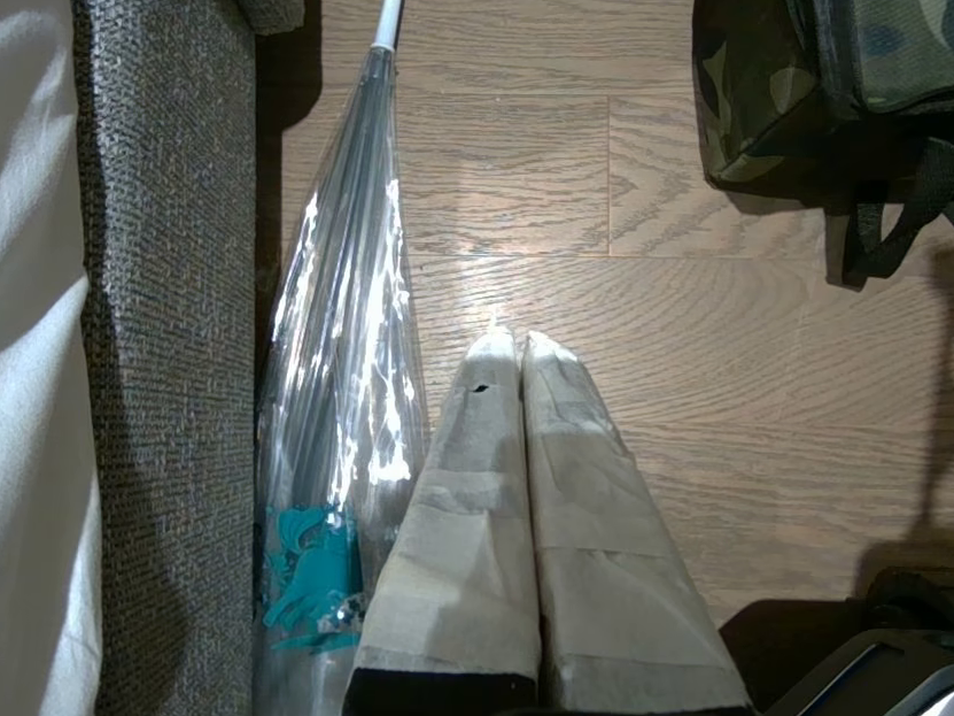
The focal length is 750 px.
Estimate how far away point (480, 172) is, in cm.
59.8
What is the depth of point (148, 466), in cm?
31.5
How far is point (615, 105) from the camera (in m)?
0.597
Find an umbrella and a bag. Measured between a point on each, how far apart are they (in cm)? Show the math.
Umbrella: pixel (340, 409), depth ≈ 52.9 cm
Bag: pixel (947, 76), depth ≈ 41.8 cm
Offset in the image plane ≈ 40.7 cm
Depth offset = 52.9 − 41.8 = 11.1 cm
Straight-line distance = √(offset in the image plane² + depth offset²) = √(40.7² + 11.1²) = 42.2 cm
